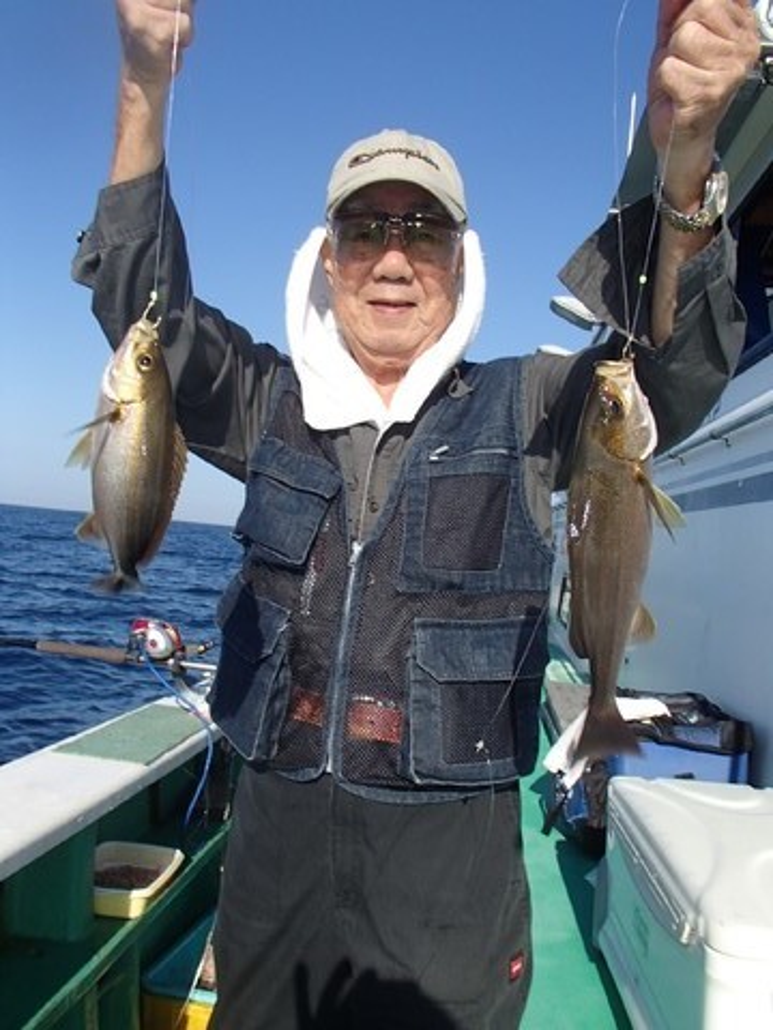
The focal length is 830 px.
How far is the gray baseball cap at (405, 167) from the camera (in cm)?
98.5
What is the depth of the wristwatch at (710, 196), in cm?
79.0
